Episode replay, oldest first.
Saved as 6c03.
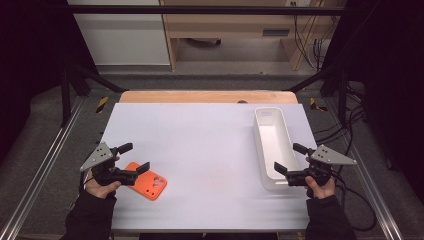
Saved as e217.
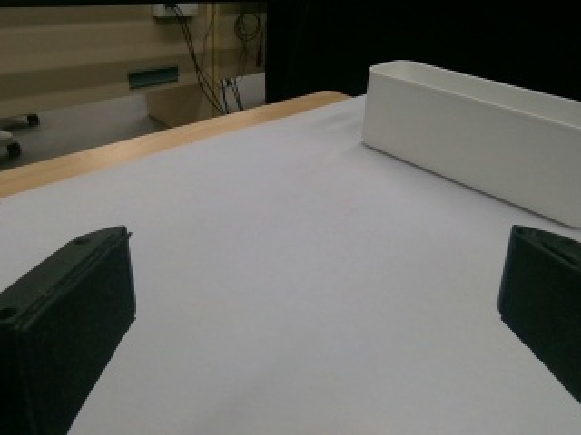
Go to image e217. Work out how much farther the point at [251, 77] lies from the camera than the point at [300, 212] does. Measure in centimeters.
178 cm.
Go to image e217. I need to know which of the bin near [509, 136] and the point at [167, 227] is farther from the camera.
The bin near [509, 136].
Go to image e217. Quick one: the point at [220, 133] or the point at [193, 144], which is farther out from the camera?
The point at [220, 133].
